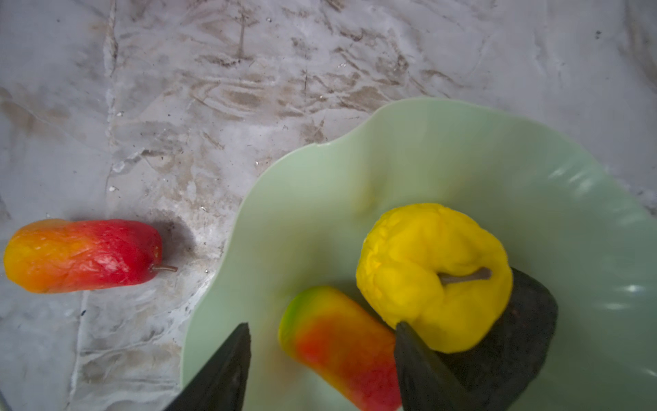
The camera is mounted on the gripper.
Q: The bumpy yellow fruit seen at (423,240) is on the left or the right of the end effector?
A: right
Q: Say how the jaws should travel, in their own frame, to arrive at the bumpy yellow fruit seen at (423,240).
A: right 44 mm; up 29 mm; forward 19 mm
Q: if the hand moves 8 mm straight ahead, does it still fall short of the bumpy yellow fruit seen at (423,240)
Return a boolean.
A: true
